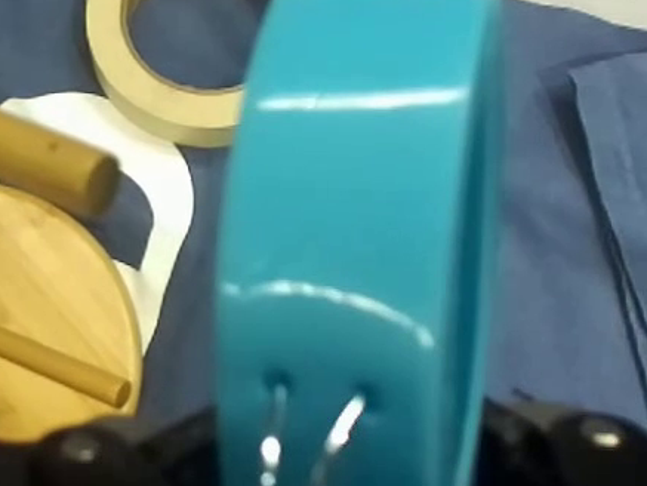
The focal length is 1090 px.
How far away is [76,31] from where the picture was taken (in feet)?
1.631

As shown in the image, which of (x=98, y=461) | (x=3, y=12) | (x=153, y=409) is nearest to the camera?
(x=98, y=461)

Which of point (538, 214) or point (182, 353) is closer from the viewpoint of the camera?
point (182, 353)

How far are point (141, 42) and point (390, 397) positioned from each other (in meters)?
0.401

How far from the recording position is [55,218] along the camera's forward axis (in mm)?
454

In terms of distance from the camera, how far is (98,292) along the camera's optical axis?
1.466ft

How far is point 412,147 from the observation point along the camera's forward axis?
13.0 cm

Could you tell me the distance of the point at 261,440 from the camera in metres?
0.125

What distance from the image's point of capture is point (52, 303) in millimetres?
441

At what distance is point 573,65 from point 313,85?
425 millimetres

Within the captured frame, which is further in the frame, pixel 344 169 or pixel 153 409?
pixel 153 409

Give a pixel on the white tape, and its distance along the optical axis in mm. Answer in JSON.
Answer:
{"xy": [190, 111], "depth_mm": 473}

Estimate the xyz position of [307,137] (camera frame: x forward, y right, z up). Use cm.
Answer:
(13.1, -0.2, 1.3)

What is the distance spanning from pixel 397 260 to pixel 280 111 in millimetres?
22

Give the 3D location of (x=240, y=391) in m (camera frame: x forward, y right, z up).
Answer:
(0.131, -0.010, -0.018)

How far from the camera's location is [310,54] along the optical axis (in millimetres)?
137

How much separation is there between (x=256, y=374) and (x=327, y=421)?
0.010 meters

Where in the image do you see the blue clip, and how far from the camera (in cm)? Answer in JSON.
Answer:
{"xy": [357, 225], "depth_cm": 12.8}

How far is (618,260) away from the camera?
50.7 cm
